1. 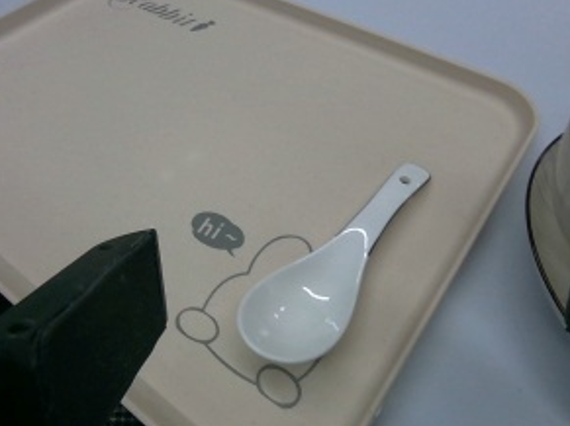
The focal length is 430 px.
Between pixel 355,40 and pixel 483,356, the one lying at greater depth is pixel 355,40.
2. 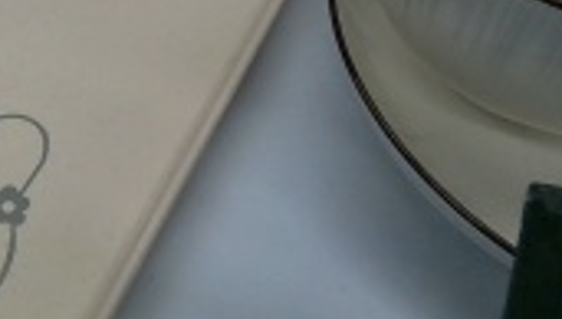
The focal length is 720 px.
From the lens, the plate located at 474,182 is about 19.4 centimetres away.
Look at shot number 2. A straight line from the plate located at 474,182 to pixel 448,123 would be 1.8 centimetres long.
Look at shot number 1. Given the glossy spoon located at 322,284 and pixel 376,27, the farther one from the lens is pixel 376,27.
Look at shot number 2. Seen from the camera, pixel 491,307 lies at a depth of 18.1 centimetres.
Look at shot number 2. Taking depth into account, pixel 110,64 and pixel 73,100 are 1.6 centimetres apart.
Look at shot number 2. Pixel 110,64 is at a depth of 20.4 centimetres.
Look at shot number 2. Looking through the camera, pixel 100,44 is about 20.7 centimetres away.
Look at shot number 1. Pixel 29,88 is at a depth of 30.4 centimetres.
